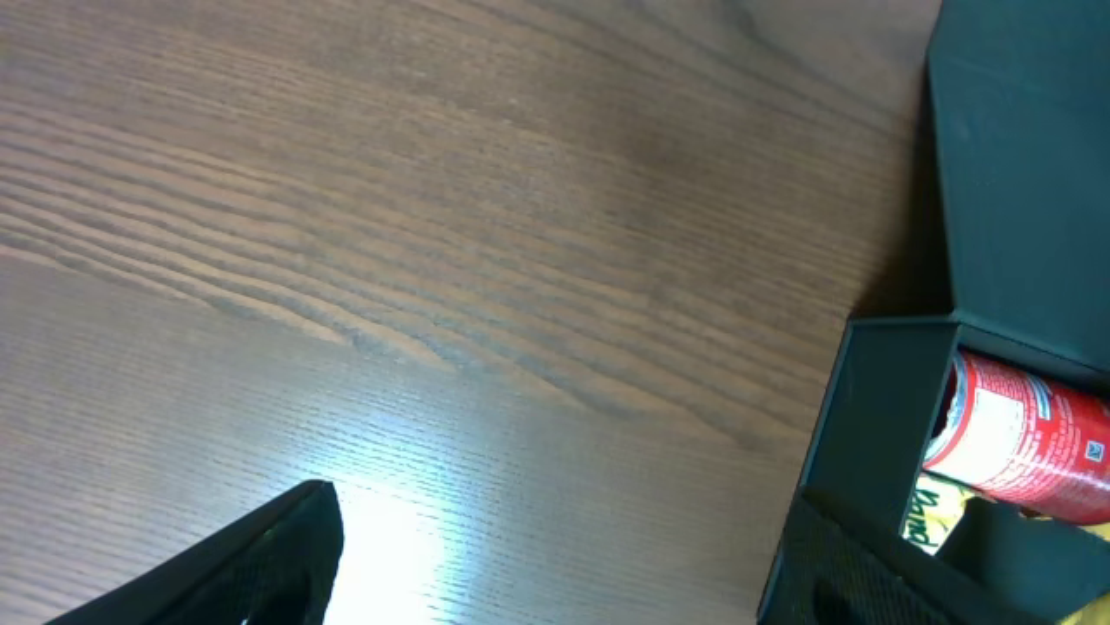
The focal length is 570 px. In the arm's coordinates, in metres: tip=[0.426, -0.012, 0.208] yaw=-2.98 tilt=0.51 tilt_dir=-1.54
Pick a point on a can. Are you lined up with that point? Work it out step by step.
Can: pixel (1018, 441)
Going straight down, the gripper lands at: (528, 392)
Offset right in the image ≈ 0.219 m
Offset up in the image ≈ -0.016 m
Image right, in the arm's axes = (cos(yaw), sin(yaw)) = (cos(-2.98), sin(-2.98)) = (-0.987, -0.161)
Image up, in the arm's axes = (-sin(yaw), cos(yaw)) = (0.161, -0.987)
Move = offset right * image right + offset up * image up = 0.219 * (-0.987, -0.161) + (-0.016) * (0.161, -0.987) = (-0.219, -0.019) m
Goal = tip + move = (0.426, -0.012) + (-0.219, -0.019) = (0.207, -0.031) m
Distance to move = sqrt((-0.219)^2 + (-0.019)^2) = 0.220 m
Lined up (within 0.02 m)? 0.220 >= 0.02, so no
